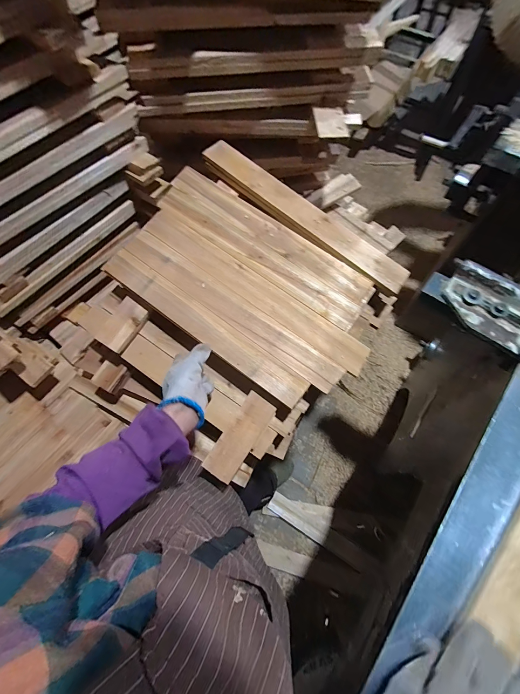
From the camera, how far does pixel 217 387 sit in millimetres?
612

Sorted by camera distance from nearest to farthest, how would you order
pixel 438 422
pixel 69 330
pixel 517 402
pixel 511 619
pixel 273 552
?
pixel 511 619
pixel 517 402
pixel 438 422
pixel 69 330
pixel 273 552

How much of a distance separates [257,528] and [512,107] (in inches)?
56.42

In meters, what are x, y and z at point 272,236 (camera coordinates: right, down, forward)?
(0.027, -0.231, 0.630)

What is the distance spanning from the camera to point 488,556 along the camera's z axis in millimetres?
370

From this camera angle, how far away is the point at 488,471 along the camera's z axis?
406 millimetres

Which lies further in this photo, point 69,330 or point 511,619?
point 69,330

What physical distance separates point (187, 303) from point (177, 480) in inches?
13.81

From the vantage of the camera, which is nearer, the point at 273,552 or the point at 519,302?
the point at 519,302

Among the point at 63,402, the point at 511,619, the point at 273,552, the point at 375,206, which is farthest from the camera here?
the point at 375,206

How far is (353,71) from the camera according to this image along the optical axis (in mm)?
636

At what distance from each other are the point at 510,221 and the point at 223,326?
0.739 meters

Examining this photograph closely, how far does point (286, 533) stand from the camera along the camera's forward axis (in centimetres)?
108.6

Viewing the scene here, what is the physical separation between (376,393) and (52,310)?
3.849 feet

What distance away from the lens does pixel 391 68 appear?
1.607 meters

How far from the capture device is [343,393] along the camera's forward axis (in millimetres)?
1294

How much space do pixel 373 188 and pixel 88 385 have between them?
181.6 cm

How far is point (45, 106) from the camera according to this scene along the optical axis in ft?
1.707

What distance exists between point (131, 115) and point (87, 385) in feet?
1.999

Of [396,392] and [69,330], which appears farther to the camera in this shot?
[396,392]

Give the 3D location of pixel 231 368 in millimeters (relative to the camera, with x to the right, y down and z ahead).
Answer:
(-55, 42, 576)

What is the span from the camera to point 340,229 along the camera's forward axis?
25.03 inches

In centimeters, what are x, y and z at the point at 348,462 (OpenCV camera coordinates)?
(34.0, 44.3, 115.2)
